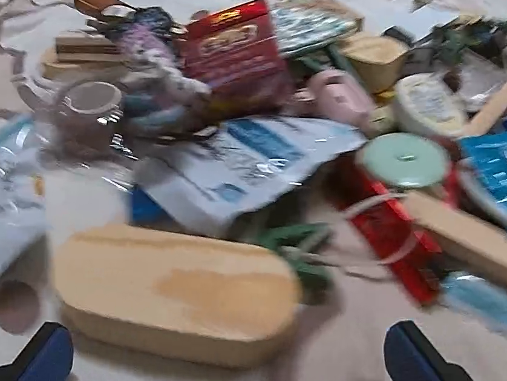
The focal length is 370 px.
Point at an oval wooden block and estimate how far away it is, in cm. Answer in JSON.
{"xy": [176, 294], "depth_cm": 11.6}
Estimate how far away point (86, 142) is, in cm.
17.4
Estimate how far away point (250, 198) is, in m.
0.141
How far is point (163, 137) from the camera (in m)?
0.172
